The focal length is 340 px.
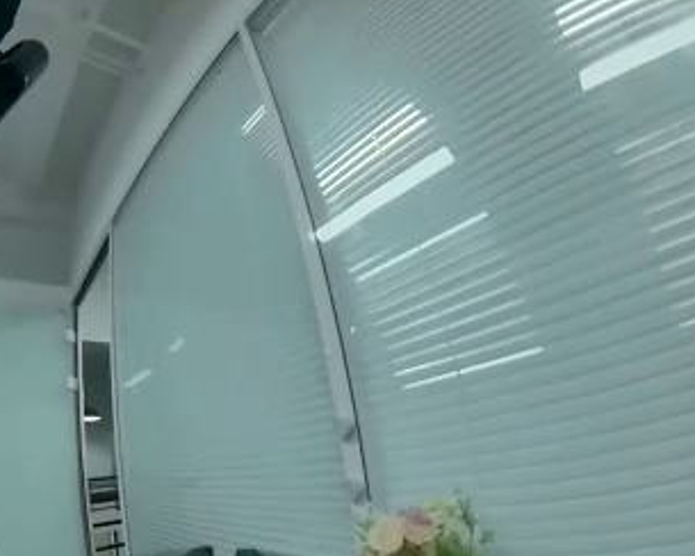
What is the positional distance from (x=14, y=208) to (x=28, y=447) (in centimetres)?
188.3

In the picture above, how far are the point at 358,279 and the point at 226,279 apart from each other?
0.377 metres

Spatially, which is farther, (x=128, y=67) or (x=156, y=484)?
(x=128, y=67)

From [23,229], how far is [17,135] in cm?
71.1

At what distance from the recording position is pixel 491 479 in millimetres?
399

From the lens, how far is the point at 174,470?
2.585 ft

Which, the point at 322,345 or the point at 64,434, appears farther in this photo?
the point at 64,434

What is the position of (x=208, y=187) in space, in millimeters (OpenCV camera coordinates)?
(-381, -276, 958)

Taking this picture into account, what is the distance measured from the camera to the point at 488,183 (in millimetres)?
512

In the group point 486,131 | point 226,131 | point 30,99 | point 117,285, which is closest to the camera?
point 486,131

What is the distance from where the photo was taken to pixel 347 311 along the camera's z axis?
594mm

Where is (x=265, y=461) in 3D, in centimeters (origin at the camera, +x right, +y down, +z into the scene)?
(-14.9, 36.4, 60.8)

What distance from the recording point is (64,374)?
5.415 feet

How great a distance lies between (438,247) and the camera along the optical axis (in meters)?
0.532

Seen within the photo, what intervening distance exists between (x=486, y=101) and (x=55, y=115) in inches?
99.89

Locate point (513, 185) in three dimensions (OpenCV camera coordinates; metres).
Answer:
(0.226, -0.129, 0.491)

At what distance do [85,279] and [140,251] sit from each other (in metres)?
1.028

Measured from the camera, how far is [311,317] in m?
0.633

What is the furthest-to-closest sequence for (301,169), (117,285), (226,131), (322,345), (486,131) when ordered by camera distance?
(117,285)
(226,131)
(301,169)
(322,345)
(486,131)

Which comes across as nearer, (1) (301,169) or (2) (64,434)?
(1) (301,169)

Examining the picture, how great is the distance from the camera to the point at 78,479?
138.8 cm

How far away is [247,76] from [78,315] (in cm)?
202.4

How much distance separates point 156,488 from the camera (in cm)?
82.5
